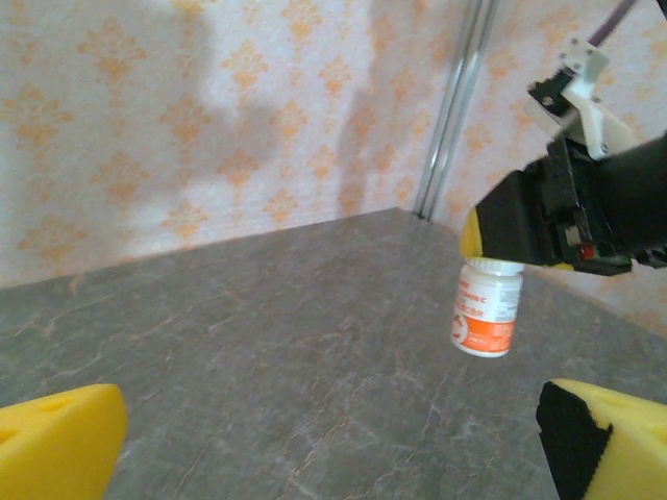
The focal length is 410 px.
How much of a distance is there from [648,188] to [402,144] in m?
0.549

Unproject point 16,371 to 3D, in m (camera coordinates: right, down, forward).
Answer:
(-0.240, 0.093, 0.312)

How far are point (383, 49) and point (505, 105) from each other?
0.238 m

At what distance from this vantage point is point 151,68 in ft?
1.346

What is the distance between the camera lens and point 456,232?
0.801 meters

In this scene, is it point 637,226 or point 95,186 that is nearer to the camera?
point 637,226

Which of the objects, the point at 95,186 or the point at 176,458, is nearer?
the point at 176,458

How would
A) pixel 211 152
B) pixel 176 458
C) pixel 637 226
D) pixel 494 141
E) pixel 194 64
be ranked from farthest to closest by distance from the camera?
pixel 494 141 → pixel 211 152 → pixel 194 64 → pixel 176 458 → pixel 637 226

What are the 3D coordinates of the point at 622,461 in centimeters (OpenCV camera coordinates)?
(4.8, 3.4, 6.6)

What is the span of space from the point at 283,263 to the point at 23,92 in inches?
12.37

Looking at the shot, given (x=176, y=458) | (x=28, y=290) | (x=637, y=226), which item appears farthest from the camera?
(x=28, y=290)

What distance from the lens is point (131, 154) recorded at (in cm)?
43.5

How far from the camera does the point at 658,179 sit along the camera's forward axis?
0.197m

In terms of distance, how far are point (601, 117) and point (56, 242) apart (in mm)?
487

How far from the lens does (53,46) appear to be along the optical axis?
1.157 feet

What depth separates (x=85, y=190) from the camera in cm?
42.0

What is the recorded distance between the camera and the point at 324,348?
15.60 inches

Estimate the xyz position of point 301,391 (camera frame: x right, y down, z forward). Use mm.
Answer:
(-22, 117, 343)

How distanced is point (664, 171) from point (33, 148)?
0.474 m

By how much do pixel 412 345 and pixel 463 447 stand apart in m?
0.120

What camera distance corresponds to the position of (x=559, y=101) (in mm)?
254

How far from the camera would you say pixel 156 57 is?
0.410 m

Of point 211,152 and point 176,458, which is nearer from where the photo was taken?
point 176,458
